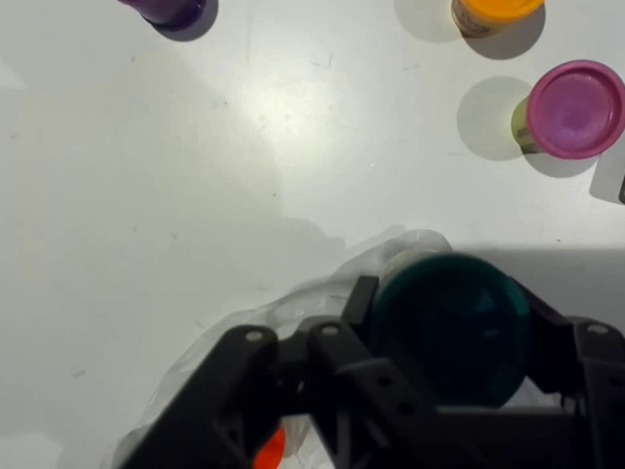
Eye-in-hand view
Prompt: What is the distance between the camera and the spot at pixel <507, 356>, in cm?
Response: around 14.1 centimeters

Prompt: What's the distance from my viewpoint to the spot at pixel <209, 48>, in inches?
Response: around 12.3 inches

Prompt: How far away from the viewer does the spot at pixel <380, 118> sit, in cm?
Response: around 30.2 centimeters

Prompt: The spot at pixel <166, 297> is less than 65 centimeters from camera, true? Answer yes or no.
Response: yes

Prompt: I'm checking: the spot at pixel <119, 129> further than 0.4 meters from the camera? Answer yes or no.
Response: no

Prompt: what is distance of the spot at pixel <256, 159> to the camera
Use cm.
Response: around 31.5 centimeters

